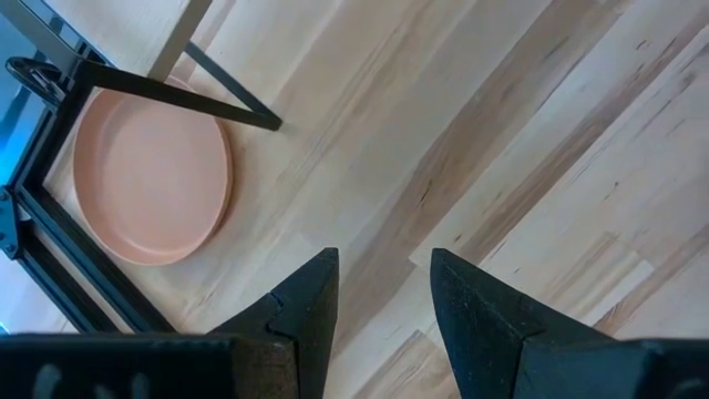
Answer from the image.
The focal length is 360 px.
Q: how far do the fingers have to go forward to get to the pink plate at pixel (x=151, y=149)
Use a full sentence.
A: Along the tool axis, the pink plate at pixel (x=151, y=149) sits beyond the tool tip by 25.8 cm.
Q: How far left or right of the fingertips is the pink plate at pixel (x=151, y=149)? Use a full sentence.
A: The lateral shift required before the jaws line up with the pink plate at pixel (x=151, y=149) is 21.9 cm left.
